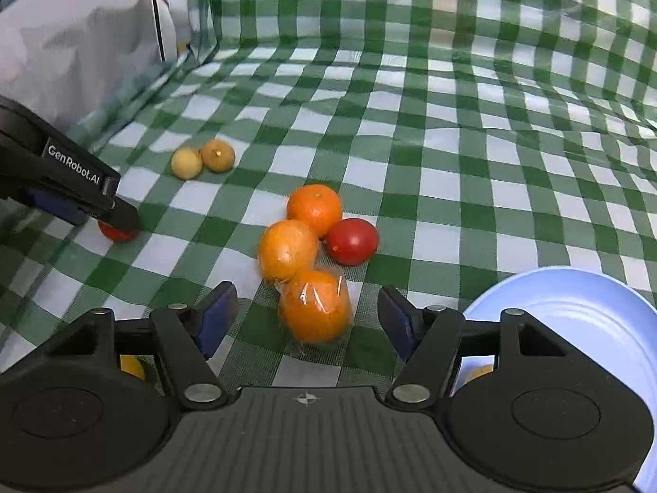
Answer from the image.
Between the green-and-white checked cloth and the blue plate, the greater distance from the camera belongs to the green-and-white checked cloth.
The red fruit at (351, 239) is roughly 33 mm across.
